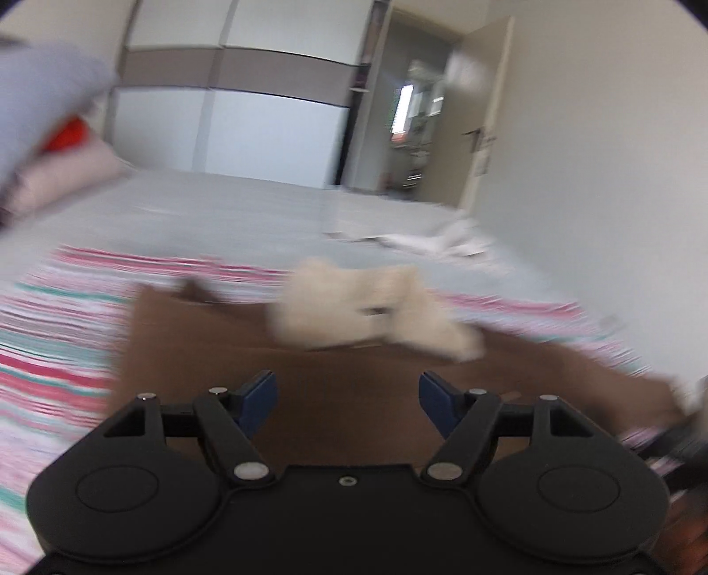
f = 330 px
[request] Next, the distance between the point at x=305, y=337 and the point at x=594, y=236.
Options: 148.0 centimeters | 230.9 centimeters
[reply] 148.0 centimeters
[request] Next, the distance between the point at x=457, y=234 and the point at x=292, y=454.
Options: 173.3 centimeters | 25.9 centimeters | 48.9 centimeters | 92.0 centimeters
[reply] 92.0 centimeters
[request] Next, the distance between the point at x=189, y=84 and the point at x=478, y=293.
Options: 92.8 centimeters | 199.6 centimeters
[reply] 199.6 centimeters
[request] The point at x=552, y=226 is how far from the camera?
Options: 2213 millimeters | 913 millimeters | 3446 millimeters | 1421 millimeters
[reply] 1421 millimeters
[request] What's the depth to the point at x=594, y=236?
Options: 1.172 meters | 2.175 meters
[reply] 1.172 meters
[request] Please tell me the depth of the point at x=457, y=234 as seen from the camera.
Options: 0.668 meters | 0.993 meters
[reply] 0.993 meters
